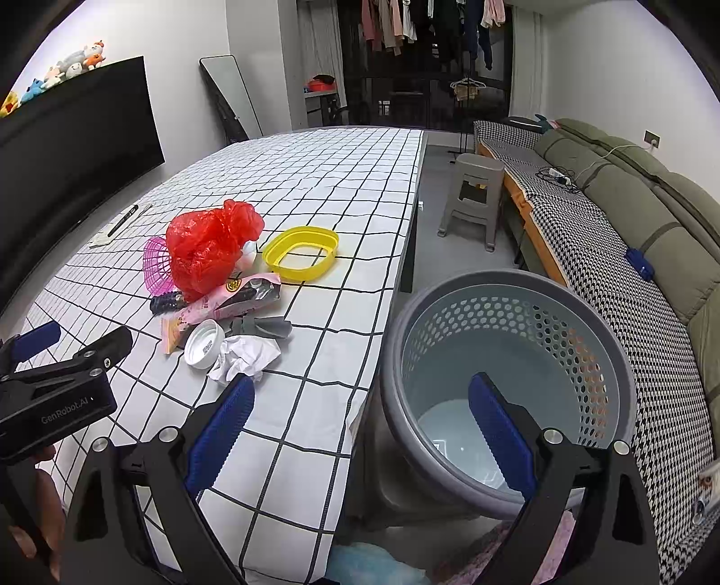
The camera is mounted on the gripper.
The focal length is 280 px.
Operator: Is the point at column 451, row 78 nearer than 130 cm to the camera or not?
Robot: No
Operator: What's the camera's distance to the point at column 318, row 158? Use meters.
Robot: 0.579 m
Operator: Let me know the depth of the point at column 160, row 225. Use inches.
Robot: 16.2 in
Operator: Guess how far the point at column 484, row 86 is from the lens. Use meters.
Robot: 2.098 m
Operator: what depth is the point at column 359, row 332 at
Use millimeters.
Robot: 208 mm
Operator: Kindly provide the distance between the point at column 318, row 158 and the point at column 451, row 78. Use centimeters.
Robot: 323.2 cm
